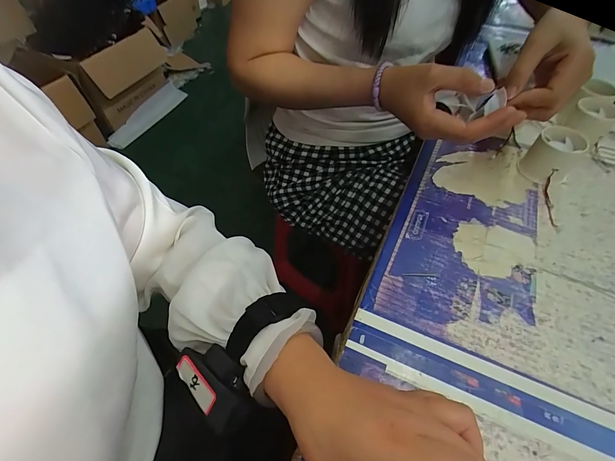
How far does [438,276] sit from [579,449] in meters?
0.158

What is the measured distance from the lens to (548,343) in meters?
0.281

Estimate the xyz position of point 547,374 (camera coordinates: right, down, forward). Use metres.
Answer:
(0.197, 0.118, 0.265)

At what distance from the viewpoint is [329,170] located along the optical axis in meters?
0.545

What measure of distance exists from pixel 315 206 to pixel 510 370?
14.94 inches

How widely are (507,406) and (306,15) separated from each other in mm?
481

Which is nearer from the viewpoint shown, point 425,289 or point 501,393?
point 501,393

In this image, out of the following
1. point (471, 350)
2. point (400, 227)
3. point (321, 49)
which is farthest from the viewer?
point (321, 49)

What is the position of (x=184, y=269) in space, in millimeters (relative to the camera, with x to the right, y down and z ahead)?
(-110, 35, 289)

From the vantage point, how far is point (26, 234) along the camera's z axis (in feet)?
0.542

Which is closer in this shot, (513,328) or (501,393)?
(501,393)

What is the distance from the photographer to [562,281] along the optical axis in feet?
1.044

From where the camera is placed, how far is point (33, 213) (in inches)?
6.63

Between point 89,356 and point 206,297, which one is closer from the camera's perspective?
point 89,356

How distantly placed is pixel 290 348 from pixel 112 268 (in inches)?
5.17

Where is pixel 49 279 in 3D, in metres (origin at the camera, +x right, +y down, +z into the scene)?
(-0.138, 0.026, 0.173)

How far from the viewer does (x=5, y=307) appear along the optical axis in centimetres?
15.6

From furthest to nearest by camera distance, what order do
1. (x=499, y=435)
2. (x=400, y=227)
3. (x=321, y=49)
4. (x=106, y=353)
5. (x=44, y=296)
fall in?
1. (x=321, y=49)
2. (x=400, y=227)
3. (x=499, y=435)
4. (x=106, y=353)
5. (x=44, y=296)

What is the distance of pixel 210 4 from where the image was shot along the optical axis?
2.255 metres

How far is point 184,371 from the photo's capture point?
0.837 feet

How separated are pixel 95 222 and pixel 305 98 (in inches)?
13.05

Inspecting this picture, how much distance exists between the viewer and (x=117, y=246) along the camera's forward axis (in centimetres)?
21.1

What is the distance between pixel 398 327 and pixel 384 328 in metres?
0.012
